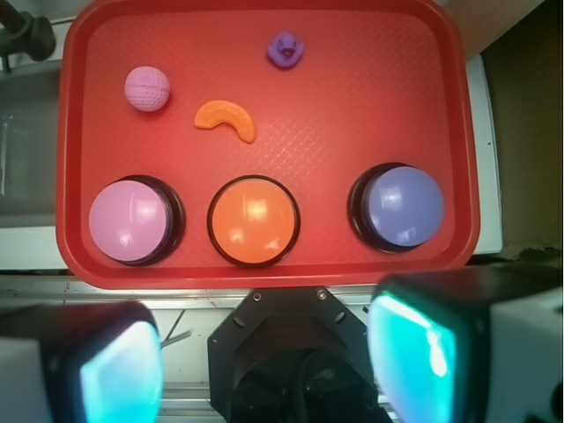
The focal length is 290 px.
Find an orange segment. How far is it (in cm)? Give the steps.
Position in the image: (226, 118)
Edge pixels: (198, 110), (255, 127)
Span in the image = √((255 - 198)² + (127 - 110)²) = 59 px
Actual span ≈ 5.6 cm
Depth = focal length · actual span / span in the image = 290 · 5.6 / 59 = 27.5 cm
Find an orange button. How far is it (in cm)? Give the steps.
Position in the image: (255, 219)
Edge pixels: (208, 221), (299, 221)
Span in the image = 299 - 208 = 91 px
Actual span ≈ 7.9 cm
Depth = focal length · actual span / span in the image = 290 · 7.9 / 91 = 25.2 cm
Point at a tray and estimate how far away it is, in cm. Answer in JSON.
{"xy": [265, 275], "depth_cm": 26.9}
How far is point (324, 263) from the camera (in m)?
0.281
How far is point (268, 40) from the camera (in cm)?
28.6
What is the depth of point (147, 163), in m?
0.281
